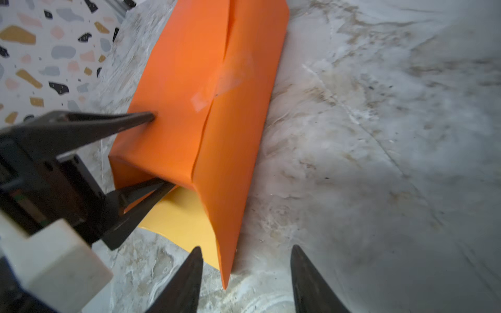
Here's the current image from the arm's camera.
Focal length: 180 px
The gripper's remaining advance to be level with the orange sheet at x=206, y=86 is 80 millimetres.
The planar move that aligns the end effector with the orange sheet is 33 millimetres left and 72 millimetres up.
